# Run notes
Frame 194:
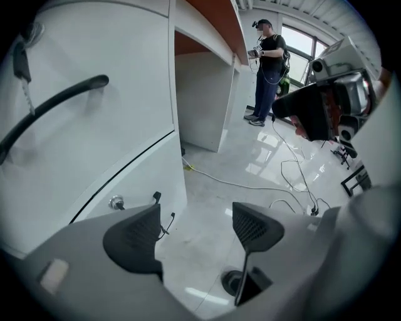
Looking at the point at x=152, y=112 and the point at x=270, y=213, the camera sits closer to the point at x=270, y=213.
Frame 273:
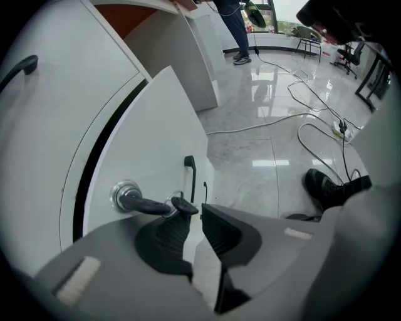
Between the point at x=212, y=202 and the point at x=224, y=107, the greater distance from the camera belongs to the point at x=224, y=107.
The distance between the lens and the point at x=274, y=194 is 33.5cm.
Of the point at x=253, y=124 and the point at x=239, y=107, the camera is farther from the point at x=239, y=107.
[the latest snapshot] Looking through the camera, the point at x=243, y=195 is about 38.5cm away.
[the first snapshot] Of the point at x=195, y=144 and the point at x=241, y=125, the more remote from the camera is the point at x=241, y=125.
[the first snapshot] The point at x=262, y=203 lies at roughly 50.4cm from the camera.
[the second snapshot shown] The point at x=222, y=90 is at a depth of 75.3cm.
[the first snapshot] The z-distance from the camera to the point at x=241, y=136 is 105.6cm.
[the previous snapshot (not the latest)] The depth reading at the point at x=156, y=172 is 15.5cm.
